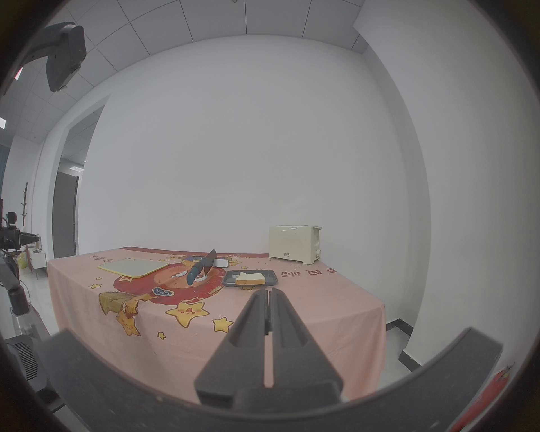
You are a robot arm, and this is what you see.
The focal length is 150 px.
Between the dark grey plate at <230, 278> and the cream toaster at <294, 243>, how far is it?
about 317 millimeters

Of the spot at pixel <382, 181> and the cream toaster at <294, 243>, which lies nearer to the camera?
the cream toaster at <294, 243>

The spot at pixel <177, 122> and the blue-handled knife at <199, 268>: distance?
about 1030 millimeters

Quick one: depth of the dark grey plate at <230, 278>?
about 421 millimeters

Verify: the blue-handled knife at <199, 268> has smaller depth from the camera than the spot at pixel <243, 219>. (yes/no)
yes

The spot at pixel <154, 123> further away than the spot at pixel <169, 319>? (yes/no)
yes

